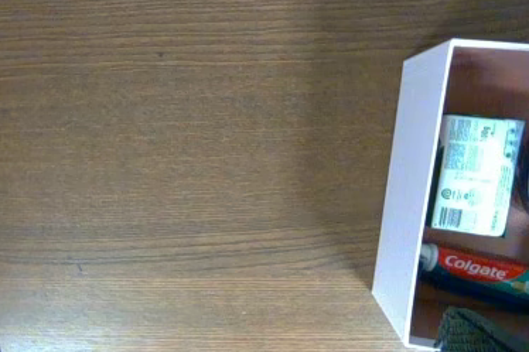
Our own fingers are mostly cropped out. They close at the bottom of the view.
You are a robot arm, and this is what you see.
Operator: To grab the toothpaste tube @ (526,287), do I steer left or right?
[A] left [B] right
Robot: [B] right
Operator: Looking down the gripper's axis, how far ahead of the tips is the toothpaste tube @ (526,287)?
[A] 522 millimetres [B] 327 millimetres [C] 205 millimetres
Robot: [C] 205 millimetres
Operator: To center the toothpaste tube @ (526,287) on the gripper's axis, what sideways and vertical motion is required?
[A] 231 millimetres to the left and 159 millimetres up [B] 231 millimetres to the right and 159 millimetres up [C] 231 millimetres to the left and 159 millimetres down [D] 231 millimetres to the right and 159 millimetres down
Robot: [D] 231 millimetres to the right and 159 millimetres down
